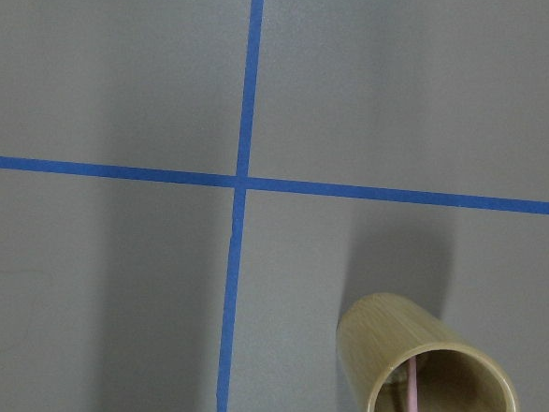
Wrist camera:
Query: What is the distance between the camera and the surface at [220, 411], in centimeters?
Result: about 36.7 cm
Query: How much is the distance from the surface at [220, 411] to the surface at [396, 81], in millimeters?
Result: about 313 mm
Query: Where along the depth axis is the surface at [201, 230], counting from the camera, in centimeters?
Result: about 36.2 cm
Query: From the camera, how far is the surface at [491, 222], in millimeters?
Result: about 360 mm
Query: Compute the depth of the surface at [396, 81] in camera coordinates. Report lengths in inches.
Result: about 14.1 in
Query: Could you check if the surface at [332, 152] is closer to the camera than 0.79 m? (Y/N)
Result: Y
